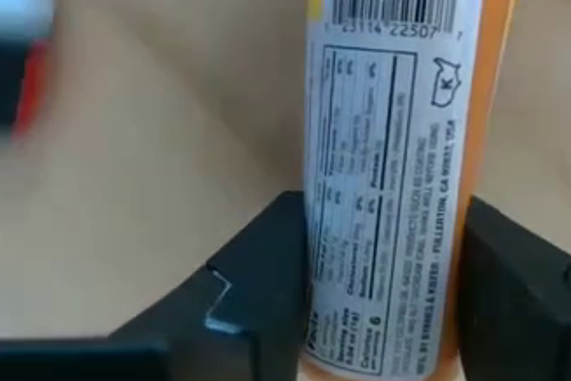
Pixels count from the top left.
If this photo were printed and then turned round through a full circle, which side would the orange food coloring bottle at (392, 91) be on, right or left?
right
Sliding the orange food coloring bottle at (392, 91) straight sideways out of the frame, which way is the shorter trip, right or left?
right
